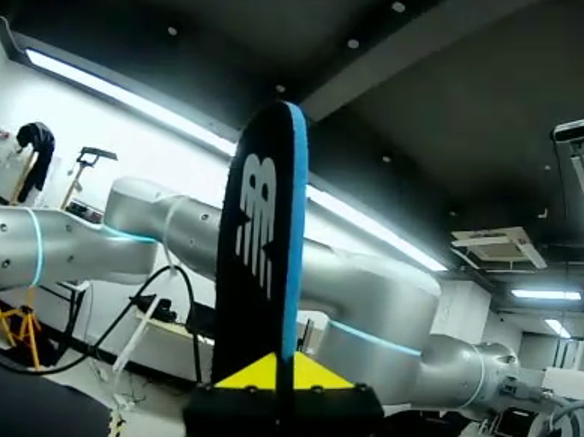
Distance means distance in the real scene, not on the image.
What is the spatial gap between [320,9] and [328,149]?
166.3cm

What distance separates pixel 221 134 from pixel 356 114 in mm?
1369

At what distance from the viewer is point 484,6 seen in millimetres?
1122

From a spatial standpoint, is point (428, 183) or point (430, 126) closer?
point (430, 126)

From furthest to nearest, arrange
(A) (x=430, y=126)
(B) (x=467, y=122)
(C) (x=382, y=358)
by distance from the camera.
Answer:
(A) (x=430, y=126) → (B) (x=467, y=122) → (C) (x=382, y=358)

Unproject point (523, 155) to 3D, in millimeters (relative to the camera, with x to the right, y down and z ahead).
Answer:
(2256, -661, 2447)

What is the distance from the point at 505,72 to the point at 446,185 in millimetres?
1852

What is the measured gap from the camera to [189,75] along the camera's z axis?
285.4 cm

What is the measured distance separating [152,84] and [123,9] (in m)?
0.96

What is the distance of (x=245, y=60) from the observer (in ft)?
9.13

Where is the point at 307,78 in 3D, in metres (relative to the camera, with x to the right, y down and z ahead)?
(0.145, -1.296, 2.733)

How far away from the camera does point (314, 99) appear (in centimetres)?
253.4

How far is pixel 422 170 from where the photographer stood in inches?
137.06

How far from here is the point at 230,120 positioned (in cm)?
299.5

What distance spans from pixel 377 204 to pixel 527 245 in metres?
1.89

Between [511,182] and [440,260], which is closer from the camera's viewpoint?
[511,182]

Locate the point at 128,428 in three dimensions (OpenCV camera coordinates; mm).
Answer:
(-1129, 1433, 1607)

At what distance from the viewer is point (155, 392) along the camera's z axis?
243.2 cm

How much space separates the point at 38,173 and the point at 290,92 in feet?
8.01

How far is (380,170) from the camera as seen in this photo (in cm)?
370.9

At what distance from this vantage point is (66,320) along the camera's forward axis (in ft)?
7.67

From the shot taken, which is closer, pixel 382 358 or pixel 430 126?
pixel 382 358

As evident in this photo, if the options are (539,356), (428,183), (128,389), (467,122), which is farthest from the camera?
(539,356)
